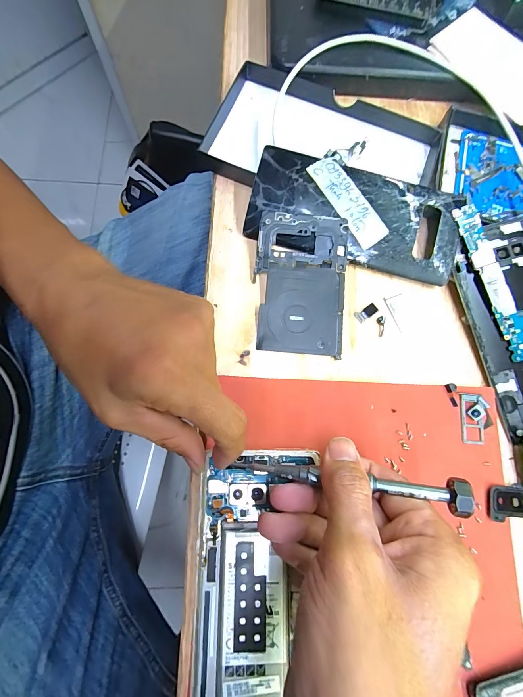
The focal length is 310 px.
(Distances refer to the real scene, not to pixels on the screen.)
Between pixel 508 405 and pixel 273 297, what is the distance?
0.601ft

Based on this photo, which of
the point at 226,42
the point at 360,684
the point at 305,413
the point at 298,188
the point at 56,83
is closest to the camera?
the point at 360,684

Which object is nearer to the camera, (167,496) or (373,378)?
(373,378)

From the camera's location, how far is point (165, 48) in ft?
2.095

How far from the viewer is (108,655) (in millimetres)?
307

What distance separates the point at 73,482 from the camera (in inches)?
13.45

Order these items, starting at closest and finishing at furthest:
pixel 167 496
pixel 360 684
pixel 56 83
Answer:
1. pixel 360 684
2. pixel 167 496
3. pixel 56 83

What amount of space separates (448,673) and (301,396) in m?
0.133

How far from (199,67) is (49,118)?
3.443 feet

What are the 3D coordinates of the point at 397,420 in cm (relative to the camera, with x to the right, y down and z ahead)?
(9.0, 4.8, 20.5)

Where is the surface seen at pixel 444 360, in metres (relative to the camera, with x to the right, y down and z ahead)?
(0.131, 0.008, 0.221)

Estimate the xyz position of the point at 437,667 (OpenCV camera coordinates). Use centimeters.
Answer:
(5.8, 10.5, 10.1)

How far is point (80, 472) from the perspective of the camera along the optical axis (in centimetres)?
34.9

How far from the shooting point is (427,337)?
22.7cm

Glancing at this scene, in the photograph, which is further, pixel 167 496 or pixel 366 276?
pixel 167 496

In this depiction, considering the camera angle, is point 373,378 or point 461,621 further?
point 373,378

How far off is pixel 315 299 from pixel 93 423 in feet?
0.966

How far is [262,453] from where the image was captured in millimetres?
190

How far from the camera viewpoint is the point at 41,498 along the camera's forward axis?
12.59 inches

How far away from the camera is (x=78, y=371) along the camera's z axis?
0.144 m

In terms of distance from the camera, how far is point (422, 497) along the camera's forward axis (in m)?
0.154

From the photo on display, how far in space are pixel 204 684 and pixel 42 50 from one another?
175.9 cm

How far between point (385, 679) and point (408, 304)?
0.205 m
